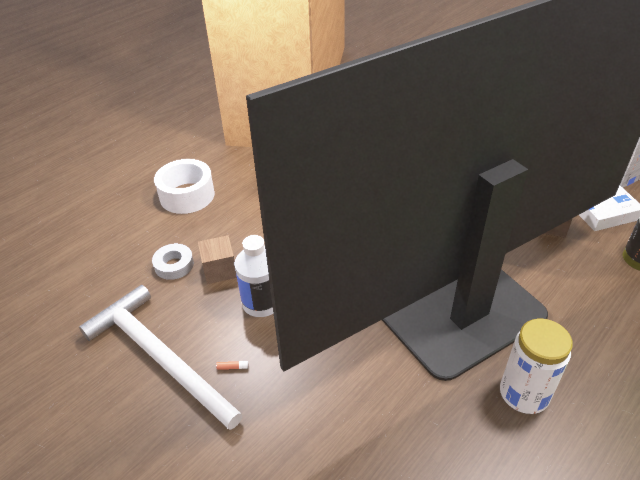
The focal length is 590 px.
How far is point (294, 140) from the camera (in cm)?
51.2
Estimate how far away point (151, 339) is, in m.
0.850
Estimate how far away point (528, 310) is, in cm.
89.0
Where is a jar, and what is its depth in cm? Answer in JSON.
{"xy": [535, 365], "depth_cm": 70.6}
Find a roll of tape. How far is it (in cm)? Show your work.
Pixel: (173, 268)
Endpoints: (154, 267), (191, 255)
Size in pixels = √((191 − 154)² + (267 − 255)²) = 39 px
True size ≈ 6.2 cm
Distance from the camera = focal length × true size / size in pixels = 590 × 6.2 / 39 = 93.8 cm
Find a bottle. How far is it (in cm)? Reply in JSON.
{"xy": [254, 278], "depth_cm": 84.6}
